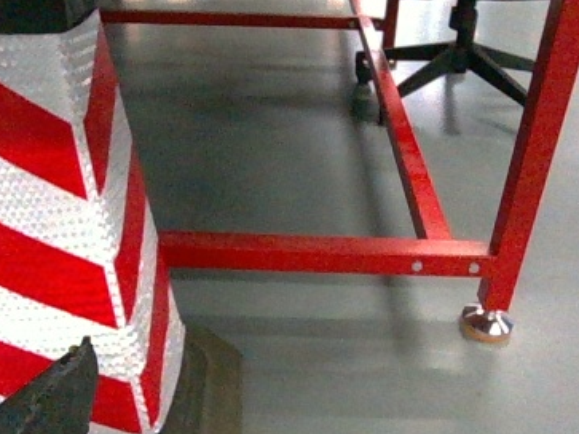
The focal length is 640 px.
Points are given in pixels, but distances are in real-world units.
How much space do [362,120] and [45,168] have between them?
1.28m

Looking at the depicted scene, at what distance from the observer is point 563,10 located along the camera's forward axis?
0.71 m

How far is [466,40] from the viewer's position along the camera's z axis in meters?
1.75

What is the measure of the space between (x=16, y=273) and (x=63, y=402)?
511 millimetres

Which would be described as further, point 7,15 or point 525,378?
point 525,378

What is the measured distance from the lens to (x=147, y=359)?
2.087 feet

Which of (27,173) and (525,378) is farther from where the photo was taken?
(525,378)

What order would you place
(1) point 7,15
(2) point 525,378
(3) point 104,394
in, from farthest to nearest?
(2) point 525,378 > (3) point 104,394 > (1) point 7,15

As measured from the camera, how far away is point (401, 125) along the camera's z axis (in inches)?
51.00

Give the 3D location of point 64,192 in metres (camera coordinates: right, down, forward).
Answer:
(-0.187, -0.020, 0.531)

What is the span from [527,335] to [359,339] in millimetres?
258

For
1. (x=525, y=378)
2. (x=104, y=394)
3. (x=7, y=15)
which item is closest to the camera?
(x=7, y=15)

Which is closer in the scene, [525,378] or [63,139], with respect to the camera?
[63,139]

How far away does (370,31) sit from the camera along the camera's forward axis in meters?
1.94

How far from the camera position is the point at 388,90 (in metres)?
1.48

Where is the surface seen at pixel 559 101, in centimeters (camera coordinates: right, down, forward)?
(32.3, -13.9, 77.1)

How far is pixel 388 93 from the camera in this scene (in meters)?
1.46

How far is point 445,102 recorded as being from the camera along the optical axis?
6.087 feet

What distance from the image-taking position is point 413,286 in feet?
3.53

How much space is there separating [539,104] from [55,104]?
1.830 ft

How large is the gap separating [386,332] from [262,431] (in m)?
0.27

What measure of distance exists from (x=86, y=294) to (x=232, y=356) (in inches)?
13.25

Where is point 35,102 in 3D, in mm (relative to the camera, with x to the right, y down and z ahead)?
(-199, -90, 501)
